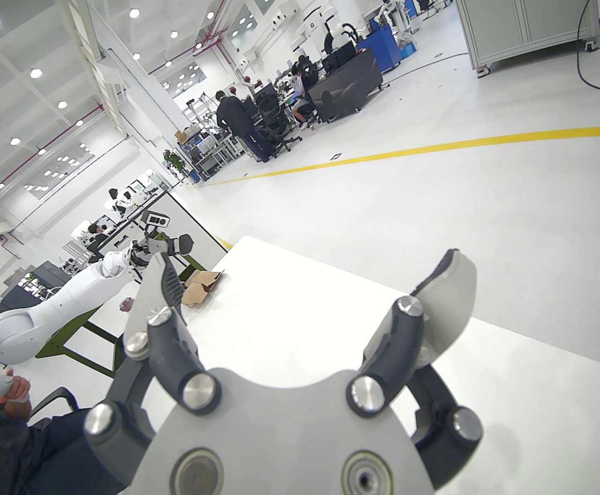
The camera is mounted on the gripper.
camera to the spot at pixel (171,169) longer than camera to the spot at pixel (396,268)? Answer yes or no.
Yes.
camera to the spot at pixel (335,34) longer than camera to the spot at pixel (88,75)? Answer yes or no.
No.
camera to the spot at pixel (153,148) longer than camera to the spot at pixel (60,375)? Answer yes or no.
Yes.
